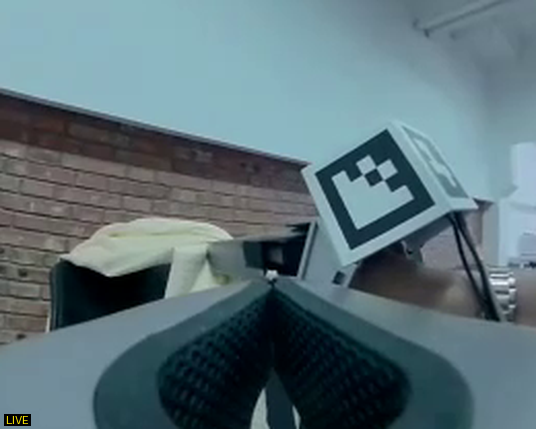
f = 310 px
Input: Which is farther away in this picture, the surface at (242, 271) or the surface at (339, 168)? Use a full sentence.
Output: Between the surface at (242, 271) and the surface at (339, 168), the more distant from the lens is the surface at (242, 271).
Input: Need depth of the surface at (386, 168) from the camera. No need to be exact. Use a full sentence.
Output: From where the picture was taken, the surface at (386, 168) is about 16 cm away.
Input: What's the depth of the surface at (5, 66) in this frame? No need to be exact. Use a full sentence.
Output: The surface at (5, 66) has a depth from the camera of 69 cm.
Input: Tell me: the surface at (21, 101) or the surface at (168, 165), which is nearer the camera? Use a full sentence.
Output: Comparing the surface at (21, 101) and the surface at (168, 165), the smaller distance from the camera belongs to the surface at (21, 101).
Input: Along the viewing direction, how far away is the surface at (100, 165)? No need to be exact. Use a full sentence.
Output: The distance between the camera and the surface at (100, 165) comes out to 101 cm.
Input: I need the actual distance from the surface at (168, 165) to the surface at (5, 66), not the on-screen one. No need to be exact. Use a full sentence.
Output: The surface at (5, 66) lies at a distance from the surface at (168, 165) of about 65 cm.
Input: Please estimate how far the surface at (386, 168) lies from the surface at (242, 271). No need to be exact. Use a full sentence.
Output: A string stretched from the surface at (386, 168) to the surface at (242, 271) would measure 13 cm.
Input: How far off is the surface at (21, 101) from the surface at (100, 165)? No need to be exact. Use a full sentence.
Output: The distance separating the surface at (100, 165) and the surface at (21, 101) is roughly 35 cm.
